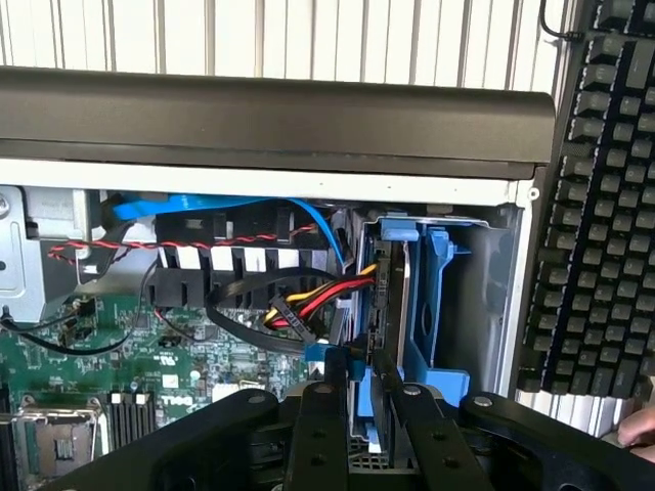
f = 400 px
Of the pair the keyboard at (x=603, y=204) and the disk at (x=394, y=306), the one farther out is the keyboard.
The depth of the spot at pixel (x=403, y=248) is nineteen centimetres.
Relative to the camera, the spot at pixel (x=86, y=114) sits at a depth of sixteen centimetres.
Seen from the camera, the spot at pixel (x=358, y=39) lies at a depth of thirty-two centimetres.
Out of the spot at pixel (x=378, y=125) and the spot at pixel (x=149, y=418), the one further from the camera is the spot at pixel (x=149, y=418).
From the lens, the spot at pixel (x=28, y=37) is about thirty-one centimetres away.
